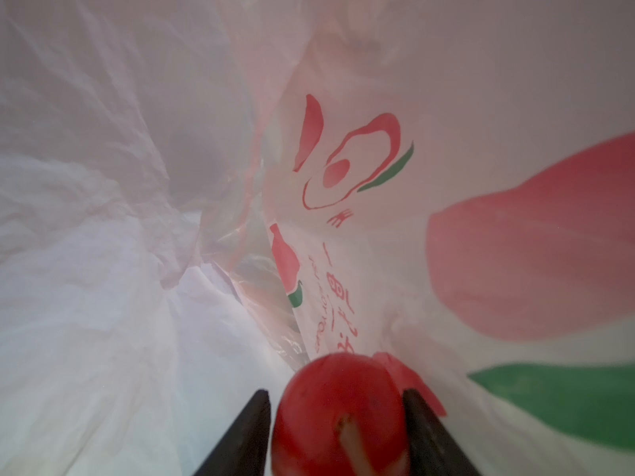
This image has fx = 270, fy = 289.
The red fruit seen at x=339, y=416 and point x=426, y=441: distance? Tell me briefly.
It comes to 24 mm.
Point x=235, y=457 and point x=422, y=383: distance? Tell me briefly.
It comes to 80 mm.
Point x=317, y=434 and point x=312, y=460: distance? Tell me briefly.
It comes to 6 mm.
